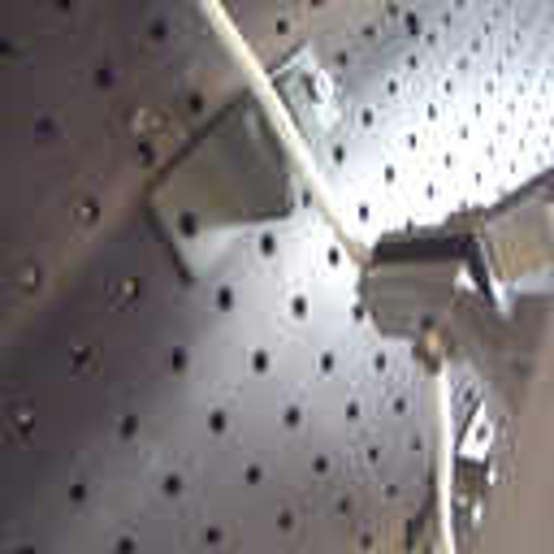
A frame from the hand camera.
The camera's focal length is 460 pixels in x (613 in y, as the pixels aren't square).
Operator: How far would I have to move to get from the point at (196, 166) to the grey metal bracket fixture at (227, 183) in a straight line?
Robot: 1.3 cm
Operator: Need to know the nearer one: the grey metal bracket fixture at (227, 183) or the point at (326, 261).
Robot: The grey metal bracket fixture at (227, 183)
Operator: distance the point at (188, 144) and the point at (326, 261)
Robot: 7.2 cm
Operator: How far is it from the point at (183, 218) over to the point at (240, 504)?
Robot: 8.7 cm
